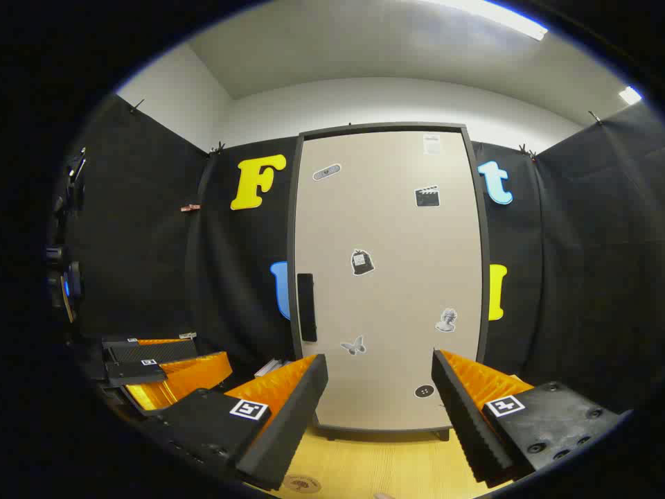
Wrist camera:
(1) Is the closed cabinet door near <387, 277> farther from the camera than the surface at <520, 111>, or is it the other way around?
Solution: The surface at <520, 111> is the more distant one.
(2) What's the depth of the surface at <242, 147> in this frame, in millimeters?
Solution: 1069 mm, roughly.
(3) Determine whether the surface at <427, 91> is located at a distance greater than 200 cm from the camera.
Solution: no
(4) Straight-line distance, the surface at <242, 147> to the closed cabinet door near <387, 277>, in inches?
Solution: I get 45.9 in.
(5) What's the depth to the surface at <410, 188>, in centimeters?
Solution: Somewhere near 38.9 cm.
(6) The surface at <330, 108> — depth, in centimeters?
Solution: Depth: 106.1 cm.
